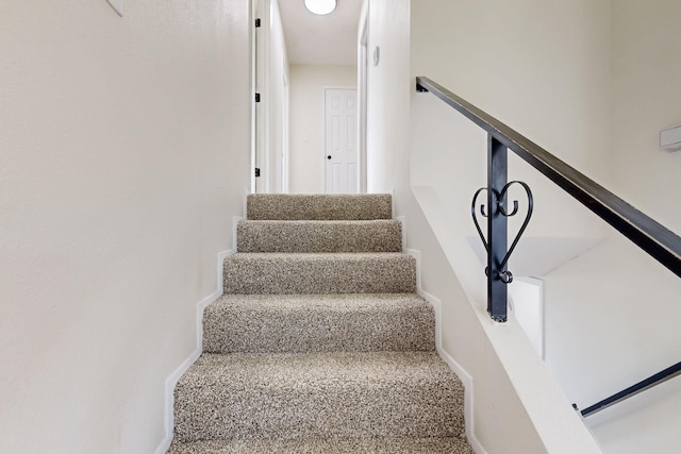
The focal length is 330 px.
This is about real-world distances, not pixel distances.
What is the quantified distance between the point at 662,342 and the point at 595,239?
0.57 m

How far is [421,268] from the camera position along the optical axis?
1.54 m

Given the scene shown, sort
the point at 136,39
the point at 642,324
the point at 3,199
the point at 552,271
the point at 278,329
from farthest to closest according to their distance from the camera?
the point at 552,271 → the point at 642,324 → the point at 278,329 → the point at 136,39 → the point at 3,199

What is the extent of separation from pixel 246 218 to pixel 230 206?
13.4 inches

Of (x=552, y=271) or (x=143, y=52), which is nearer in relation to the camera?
(x=143, y=52)

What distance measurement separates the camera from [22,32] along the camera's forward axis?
542 millimetres

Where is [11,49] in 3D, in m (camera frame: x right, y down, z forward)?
(-0.52, -0.28, 0.52)

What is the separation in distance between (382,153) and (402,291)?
1.11m

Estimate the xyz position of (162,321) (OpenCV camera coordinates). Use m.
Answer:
(-0.54, 0.29, 1.01)

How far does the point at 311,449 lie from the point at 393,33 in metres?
2.12

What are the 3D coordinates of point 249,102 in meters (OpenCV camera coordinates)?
(-0.63, -0.87, 2.31)

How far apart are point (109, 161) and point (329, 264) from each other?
1.02 meters

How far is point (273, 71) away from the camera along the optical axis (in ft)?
12.0

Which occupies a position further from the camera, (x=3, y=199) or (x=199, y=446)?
(x=199, y=446)

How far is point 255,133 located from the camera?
292 cm

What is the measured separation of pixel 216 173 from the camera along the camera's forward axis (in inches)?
62.1

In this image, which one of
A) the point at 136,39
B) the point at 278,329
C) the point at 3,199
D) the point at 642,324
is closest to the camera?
the point at 3,199

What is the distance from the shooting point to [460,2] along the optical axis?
1637 millimetres

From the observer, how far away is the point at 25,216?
541 millimetres

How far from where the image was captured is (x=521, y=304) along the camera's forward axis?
304cm

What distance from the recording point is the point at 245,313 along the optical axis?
1.33 m

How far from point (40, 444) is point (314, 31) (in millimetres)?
5112

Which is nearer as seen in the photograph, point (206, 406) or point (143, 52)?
point (143, 52)
